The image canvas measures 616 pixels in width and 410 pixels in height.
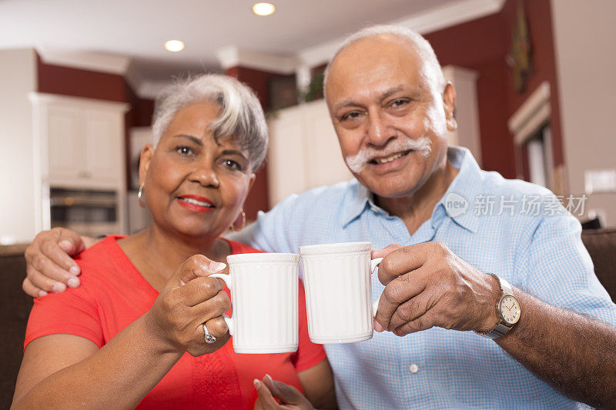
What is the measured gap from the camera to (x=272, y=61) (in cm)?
708

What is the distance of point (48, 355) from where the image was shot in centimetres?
104

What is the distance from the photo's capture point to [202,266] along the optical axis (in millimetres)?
853

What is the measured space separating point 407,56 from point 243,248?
2.23 ft

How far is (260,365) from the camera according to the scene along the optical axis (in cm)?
132

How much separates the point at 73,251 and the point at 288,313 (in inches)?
27.8

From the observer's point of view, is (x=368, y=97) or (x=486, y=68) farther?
(x=486, y=68)

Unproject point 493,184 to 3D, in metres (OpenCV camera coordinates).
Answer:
(0.49, -0.05, 1.47)

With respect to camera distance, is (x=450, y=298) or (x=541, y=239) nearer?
(x=450, y=298)

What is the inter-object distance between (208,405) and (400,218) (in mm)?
680

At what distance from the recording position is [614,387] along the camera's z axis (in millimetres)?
1042

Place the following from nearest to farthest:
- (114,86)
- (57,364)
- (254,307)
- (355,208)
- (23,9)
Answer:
(254,307) < (57,364) < (355,208) < (23,9) < (114,86)

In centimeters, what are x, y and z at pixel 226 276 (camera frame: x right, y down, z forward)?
(-12, 11, 83)

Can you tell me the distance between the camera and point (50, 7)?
5531 mm

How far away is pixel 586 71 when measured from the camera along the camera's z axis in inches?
149

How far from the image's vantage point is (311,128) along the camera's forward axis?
6.45m

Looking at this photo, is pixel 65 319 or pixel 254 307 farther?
pixel 65 319

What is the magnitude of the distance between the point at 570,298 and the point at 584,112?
306cm

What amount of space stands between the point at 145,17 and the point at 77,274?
201 inches

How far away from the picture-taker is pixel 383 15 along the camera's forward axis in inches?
233

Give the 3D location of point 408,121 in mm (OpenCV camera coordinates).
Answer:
(254, -212, 1414)

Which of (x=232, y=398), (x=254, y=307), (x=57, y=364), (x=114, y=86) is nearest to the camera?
(x=254, y=307)

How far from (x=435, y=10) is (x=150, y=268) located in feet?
17.3
